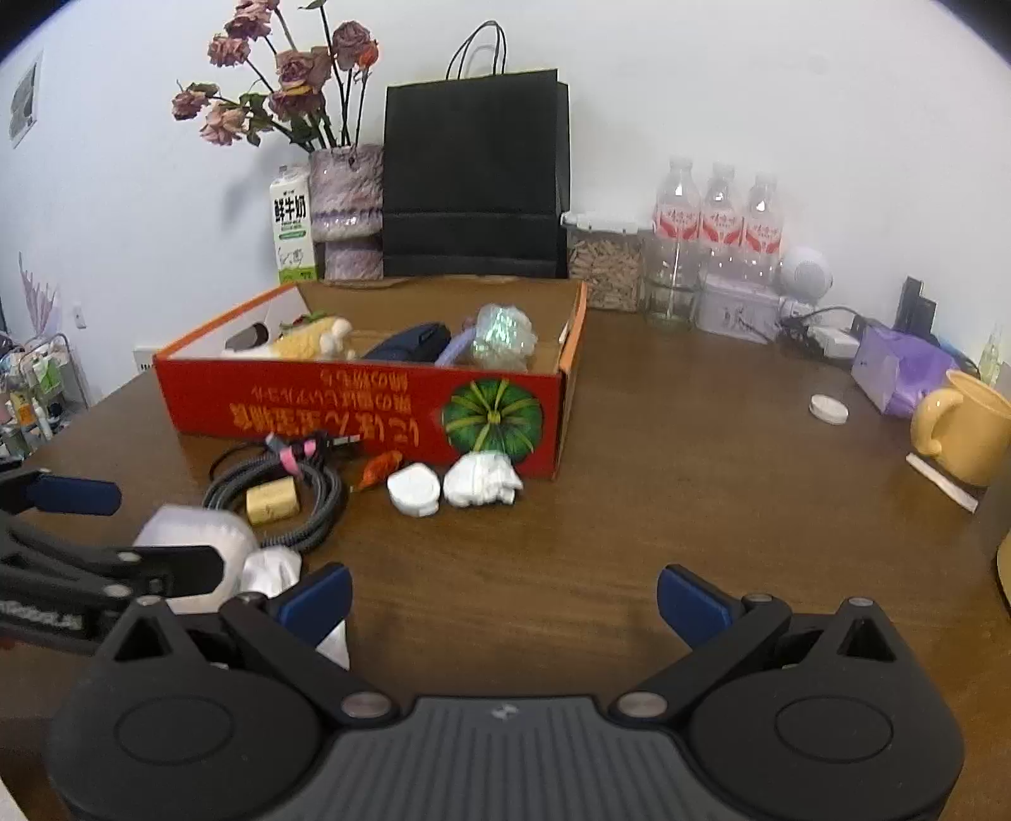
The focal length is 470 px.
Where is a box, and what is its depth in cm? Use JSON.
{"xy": [402, 406], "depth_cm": 27.7}
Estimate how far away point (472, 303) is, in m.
0.47
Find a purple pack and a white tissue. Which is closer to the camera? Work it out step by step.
Purple pack: pixel (896, 369), depth ≈ 35.4 cm
White tissue: pixel (482, 477), depth ≈ 26.1 cm
Compare the depths: 26.1 < 35.4
Answer: white tissue
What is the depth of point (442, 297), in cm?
46.8
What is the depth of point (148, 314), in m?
0.98
